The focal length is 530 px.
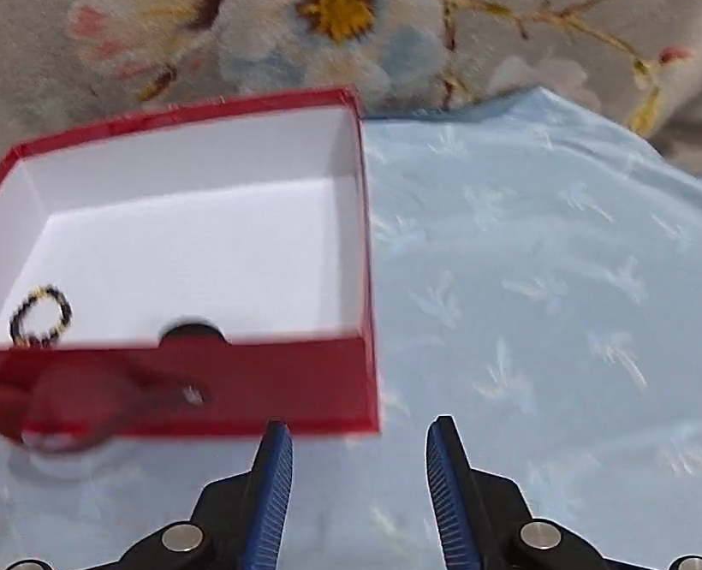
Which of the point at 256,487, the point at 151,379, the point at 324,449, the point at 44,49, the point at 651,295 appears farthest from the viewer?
the point at 44,49

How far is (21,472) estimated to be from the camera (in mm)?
287

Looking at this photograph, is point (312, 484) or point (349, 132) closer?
point (312, 484)

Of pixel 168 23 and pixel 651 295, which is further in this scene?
pixel 168 23

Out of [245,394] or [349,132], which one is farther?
[349,132]

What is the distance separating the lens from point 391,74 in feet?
1.641

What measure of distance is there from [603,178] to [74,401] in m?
0.471

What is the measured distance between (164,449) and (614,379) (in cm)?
29.3

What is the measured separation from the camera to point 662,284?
1.261 ft

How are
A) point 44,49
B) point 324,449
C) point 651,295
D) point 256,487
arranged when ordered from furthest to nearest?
point 44,49
point 651,295
point 324,449
point 256,487

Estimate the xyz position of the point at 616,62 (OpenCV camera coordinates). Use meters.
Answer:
(0.273, -0.233, 0.466)

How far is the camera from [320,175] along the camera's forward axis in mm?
465

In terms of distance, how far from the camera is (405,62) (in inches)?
19.35

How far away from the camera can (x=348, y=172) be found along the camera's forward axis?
1.524 ft

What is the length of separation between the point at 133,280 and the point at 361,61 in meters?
0.293

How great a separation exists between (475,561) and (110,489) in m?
0.278

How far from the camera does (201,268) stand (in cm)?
40.8

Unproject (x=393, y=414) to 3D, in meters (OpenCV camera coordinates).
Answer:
(0.026, 0.078, 0.314)

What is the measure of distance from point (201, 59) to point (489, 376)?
39.2 centimetres

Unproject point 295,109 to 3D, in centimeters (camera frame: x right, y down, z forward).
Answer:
(-4.5, -14.4, 41.7)

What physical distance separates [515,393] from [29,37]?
21.21 inches

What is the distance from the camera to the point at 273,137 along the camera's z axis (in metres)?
0.435

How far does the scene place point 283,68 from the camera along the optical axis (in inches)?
19.32
